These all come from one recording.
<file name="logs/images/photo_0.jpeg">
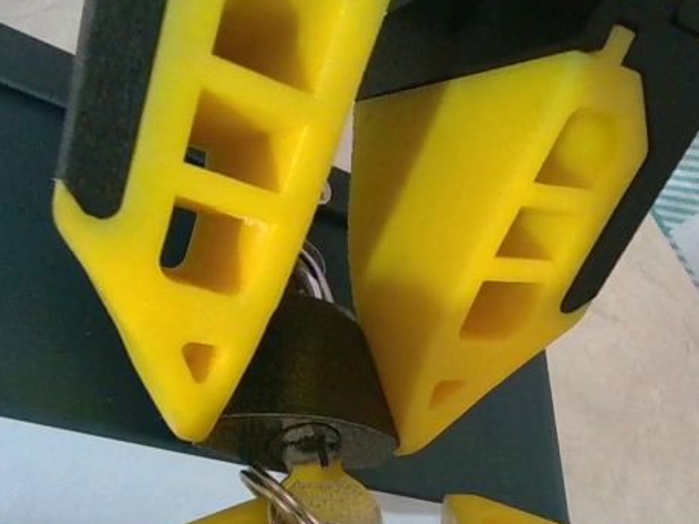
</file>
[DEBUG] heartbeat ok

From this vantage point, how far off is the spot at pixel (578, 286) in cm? 8.7 cm.
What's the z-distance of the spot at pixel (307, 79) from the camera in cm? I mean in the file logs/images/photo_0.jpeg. 6.2 cm.
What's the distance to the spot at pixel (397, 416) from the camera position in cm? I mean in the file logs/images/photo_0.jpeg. 8.9 cm.
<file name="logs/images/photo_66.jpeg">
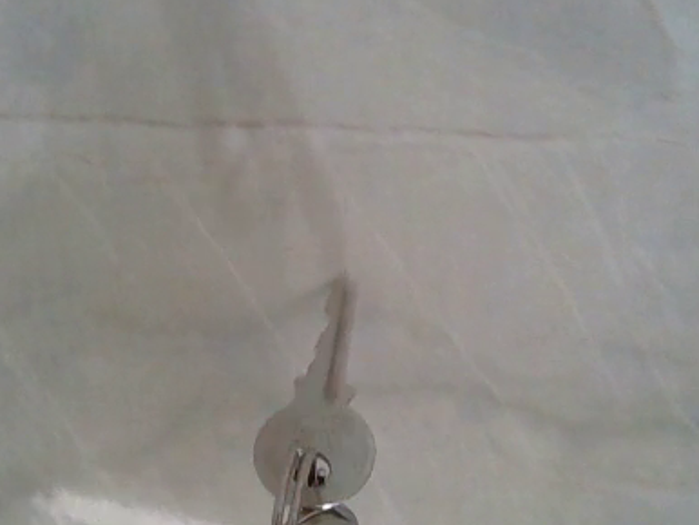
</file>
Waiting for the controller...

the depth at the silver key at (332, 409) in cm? 12.3 cm.
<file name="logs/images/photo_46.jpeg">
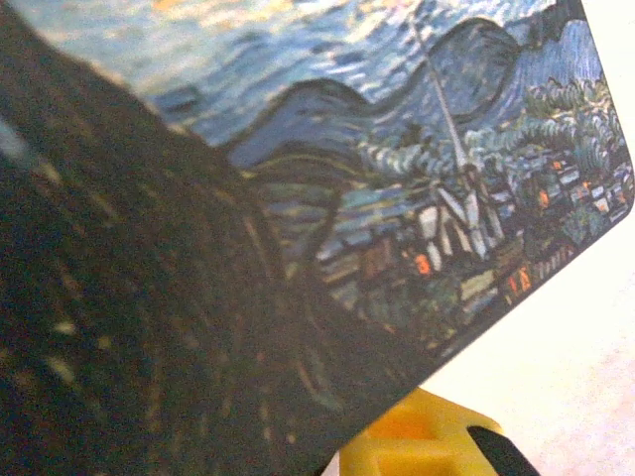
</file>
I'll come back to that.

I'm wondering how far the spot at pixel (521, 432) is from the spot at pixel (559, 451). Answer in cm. 3.6 cm.
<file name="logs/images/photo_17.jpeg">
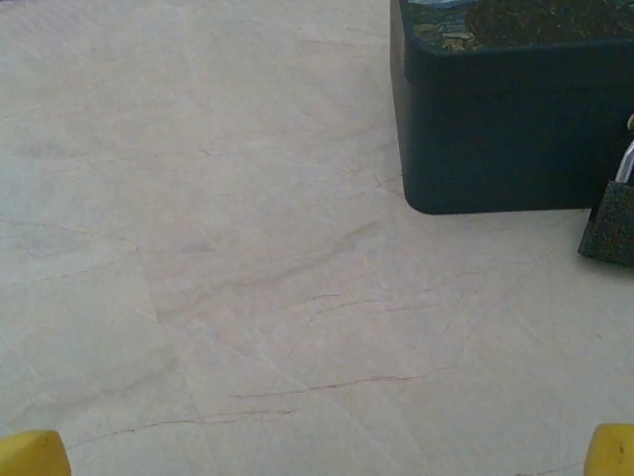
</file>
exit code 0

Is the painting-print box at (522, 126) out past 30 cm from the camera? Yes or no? No.
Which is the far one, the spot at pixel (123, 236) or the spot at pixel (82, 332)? The spot at pixel (123, 236).
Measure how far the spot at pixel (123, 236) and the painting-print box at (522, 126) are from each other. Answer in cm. 16.5 cm.
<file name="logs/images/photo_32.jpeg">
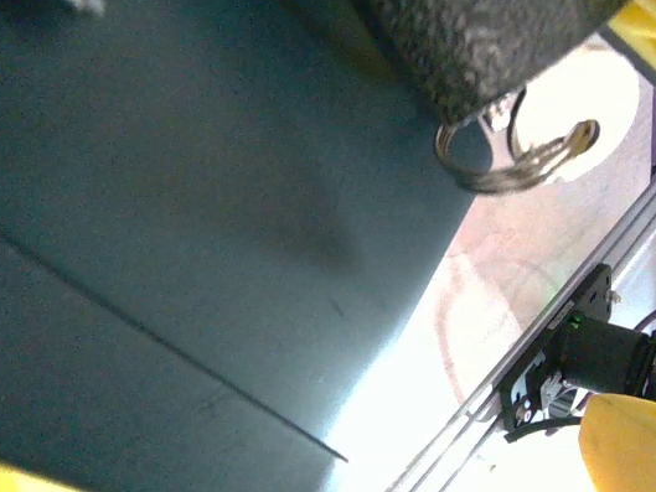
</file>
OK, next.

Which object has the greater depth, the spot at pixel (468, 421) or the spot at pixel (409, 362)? The spot at pixel (468, 421).
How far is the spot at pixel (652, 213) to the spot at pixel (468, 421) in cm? 40.2 cm.
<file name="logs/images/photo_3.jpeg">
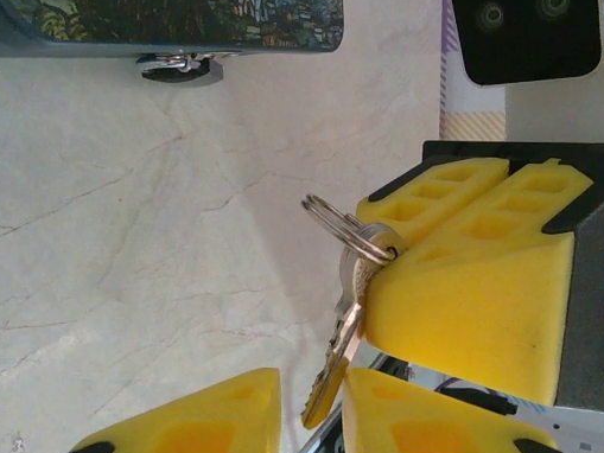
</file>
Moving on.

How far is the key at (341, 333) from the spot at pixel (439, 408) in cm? 2.4 cm.
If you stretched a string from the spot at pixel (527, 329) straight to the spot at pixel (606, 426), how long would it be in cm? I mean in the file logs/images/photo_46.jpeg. 9.6 cm.
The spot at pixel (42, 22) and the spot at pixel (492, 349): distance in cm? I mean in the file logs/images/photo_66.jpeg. 9.0 cm.
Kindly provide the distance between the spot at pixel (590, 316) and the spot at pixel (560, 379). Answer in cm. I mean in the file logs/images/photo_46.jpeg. 5.7 cm.
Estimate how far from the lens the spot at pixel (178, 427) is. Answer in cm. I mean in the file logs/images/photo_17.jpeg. 16.5 cm.
